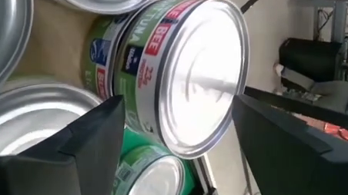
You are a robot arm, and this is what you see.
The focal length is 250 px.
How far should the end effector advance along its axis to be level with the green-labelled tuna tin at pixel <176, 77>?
I'd say 0.6 cm.
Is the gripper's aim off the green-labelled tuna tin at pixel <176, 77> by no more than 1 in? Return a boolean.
true
